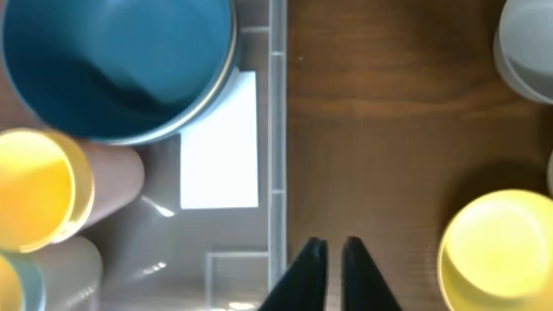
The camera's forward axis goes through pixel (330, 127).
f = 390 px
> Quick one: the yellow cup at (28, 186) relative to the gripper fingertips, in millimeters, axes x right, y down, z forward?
-209, 6, 170
